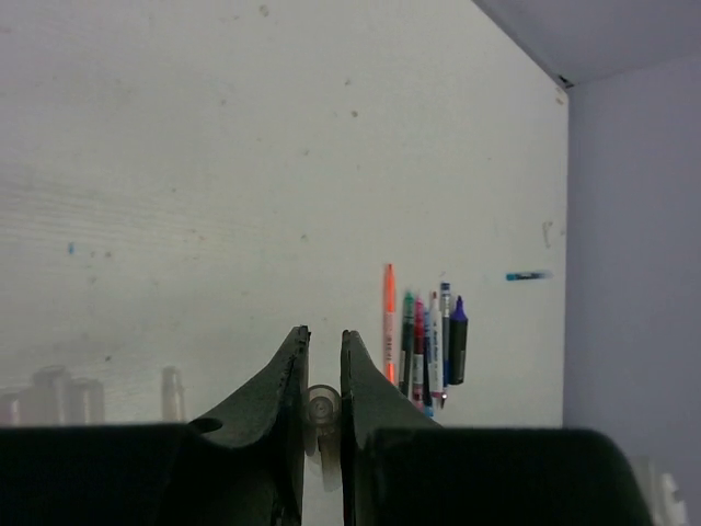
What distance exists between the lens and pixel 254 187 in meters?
0.306

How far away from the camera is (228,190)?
0.291 meters

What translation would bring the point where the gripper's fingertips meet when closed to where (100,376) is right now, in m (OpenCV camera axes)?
(-0.135, 0.037, 0.087)

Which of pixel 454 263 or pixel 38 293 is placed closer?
pixel 38 293

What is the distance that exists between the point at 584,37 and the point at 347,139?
0.500 m

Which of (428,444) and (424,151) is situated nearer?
(428,444)

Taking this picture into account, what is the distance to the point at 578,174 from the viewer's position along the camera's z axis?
30.91 inches

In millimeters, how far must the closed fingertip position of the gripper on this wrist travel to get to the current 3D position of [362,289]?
236

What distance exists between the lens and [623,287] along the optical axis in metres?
0.724

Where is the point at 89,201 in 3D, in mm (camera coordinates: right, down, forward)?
(-147, -36, 232)

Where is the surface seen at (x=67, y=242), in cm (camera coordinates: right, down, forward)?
(-15.4, -1.3, 22.5)

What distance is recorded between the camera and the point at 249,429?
0.070 metres

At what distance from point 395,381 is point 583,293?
0.513 meters

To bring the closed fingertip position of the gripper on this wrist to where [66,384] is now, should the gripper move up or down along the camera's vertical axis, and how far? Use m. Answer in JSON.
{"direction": "down", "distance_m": 0.038}

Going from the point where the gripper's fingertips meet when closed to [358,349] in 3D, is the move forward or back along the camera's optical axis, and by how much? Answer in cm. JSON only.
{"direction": "back", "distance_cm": 2.4}

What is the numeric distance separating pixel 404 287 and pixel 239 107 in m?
0.226

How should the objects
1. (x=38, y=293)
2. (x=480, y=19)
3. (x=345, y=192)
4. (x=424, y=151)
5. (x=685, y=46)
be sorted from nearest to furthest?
(x=38, y=293) → (x=345, y=192) → (x=424, y=151) → (x=480, y=19) → (x=685, y=46)

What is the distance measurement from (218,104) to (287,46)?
0.083 meters

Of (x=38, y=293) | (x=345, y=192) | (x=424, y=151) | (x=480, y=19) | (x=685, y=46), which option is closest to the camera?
(x=38, y=293)

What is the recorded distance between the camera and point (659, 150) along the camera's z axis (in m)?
0.701

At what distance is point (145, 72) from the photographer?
0.829 ft

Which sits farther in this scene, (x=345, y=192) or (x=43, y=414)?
(x=345, y=192)

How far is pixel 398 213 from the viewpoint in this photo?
1.379 feet

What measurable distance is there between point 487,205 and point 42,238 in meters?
0.473

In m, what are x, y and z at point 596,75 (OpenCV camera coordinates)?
(0.424, -0.339, 0.749)

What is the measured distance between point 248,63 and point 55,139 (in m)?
0.138

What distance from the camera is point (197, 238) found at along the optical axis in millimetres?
276
